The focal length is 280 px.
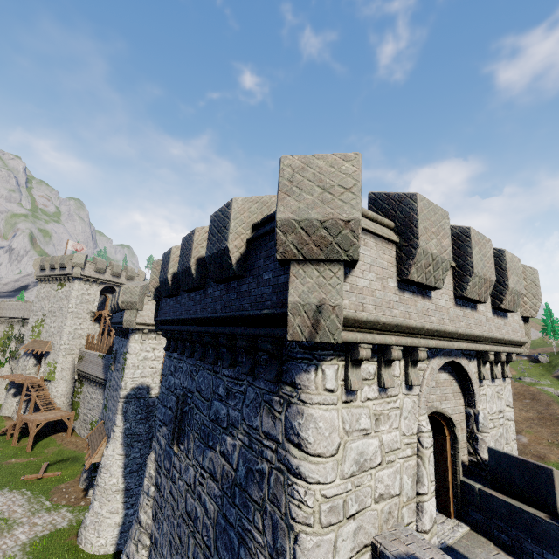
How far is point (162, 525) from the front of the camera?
9.16 metres

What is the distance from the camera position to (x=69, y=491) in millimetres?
23781

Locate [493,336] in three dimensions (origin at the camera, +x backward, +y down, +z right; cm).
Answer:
(-824, 169, 632)

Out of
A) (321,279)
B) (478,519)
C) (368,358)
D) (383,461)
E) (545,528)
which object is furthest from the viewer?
(478,519)

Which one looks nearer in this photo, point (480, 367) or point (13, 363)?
point (480, 367)

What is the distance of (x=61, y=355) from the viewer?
37.4m

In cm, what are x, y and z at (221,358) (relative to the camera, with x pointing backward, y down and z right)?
(-774, 219, -161)

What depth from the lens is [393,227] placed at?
598cm

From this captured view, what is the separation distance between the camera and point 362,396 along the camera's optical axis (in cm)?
542

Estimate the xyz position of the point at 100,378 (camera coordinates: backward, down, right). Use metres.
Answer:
(-33.34, 11.83, -21.41)

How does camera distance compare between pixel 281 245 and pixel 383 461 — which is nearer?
pixel 281 245

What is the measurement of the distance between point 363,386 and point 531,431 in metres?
41.1

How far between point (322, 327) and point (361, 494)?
10.7 feet

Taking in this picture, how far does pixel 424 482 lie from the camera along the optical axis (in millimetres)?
5965

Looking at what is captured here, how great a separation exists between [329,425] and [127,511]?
71.7ft

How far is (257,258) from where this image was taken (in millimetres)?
6051

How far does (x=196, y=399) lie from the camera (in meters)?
8.70

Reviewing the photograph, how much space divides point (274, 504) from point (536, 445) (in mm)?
38885

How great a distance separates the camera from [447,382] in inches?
317

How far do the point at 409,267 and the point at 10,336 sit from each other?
66.7 meters

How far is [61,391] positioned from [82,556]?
83.2 ft

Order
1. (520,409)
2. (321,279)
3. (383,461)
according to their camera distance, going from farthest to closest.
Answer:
1. (520,409)
2. (383,461)
3. (321,279)

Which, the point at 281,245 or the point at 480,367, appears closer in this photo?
the point at 281,245
